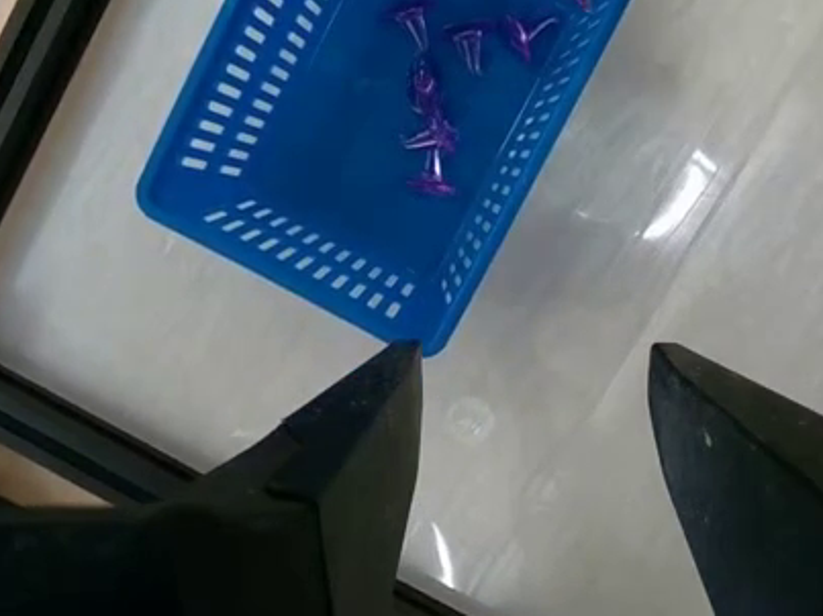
For this image, determine the depth of the blue basket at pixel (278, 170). (in m) Reply in plain English.
The distance from the camera to the blue basket is 0.263 m.
From the wrist camera, does the blue basket show up left or right of the gripper? Reply in plain English.
With respect to the fingers, the blue basket is located on the left.
